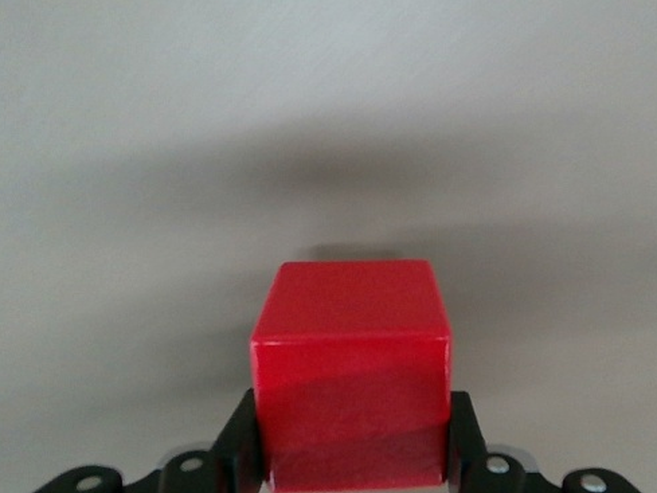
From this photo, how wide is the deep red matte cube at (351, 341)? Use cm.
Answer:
4.9 cm
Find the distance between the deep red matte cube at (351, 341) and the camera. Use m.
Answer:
0.128 m
